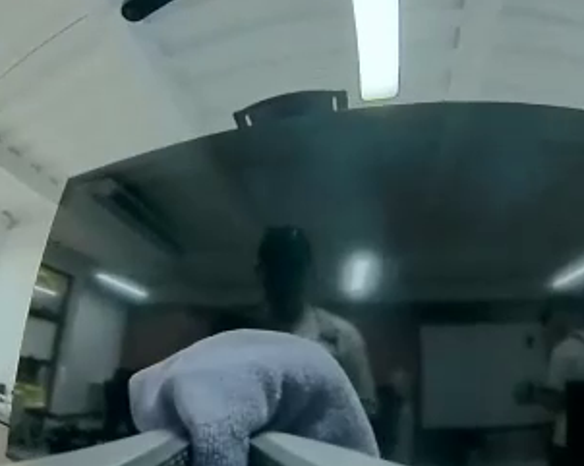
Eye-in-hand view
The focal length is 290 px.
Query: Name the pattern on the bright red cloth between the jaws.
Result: The cloth is plain greyish-blue, not red
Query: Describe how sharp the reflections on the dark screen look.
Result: Blurry and dim
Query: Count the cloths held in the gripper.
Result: One
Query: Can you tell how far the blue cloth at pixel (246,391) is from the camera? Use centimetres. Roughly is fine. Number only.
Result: 9
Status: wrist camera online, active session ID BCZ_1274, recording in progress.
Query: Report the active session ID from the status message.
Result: The active session ID is BCZ_1274.
